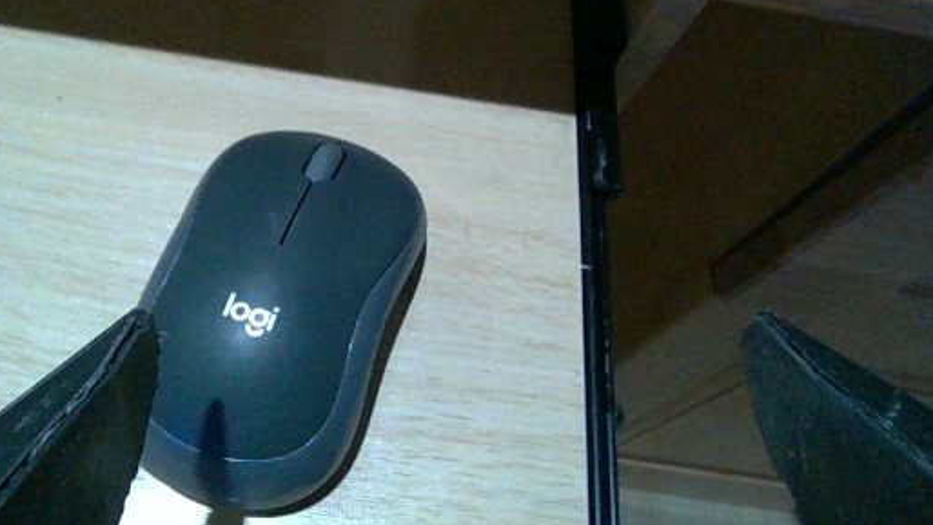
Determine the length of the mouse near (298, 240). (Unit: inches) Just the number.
3.5
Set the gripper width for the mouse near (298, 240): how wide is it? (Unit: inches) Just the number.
2.2
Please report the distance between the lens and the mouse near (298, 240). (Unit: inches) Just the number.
6.7
